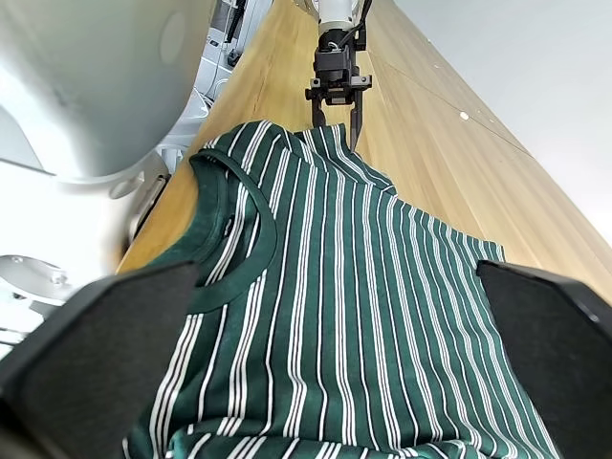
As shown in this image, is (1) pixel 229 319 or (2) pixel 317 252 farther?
(2) pixel 317 252

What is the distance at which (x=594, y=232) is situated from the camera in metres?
0.77

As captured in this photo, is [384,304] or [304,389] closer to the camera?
[304,389]

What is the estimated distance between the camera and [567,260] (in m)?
0.57

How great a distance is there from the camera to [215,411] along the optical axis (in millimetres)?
161

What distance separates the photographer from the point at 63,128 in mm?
102

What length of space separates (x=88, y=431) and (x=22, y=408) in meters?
0.02

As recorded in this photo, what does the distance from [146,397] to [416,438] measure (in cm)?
19.9

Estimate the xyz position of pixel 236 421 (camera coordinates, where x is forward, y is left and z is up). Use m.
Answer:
(0.159, 0.043, -0.096)

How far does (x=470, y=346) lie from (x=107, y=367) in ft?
1.04

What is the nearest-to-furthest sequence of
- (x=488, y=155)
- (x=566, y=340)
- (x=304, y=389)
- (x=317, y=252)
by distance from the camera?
(x=566, y=340), (x=304, y=389), (x=317, y=252), (x=488, y=155)

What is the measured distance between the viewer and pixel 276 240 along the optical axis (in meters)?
0.26

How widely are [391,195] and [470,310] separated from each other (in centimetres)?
17.5

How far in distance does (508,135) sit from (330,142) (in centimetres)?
100.2

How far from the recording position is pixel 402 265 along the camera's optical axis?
327 mm

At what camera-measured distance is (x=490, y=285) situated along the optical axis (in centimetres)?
9.2

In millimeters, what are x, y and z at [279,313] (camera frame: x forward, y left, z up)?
(220, 27, -51)

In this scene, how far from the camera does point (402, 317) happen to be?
0.28 metres

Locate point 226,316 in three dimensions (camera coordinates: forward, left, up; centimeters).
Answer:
(19.8, 6.1, -4.8)

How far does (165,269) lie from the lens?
0.260 ft

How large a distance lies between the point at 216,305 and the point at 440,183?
0.46 metres

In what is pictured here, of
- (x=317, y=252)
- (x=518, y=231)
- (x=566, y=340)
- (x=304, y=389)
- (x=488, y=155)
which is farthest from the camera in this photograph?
(x=488, y=155)

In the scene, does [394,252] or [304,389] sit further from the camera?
[394,252]
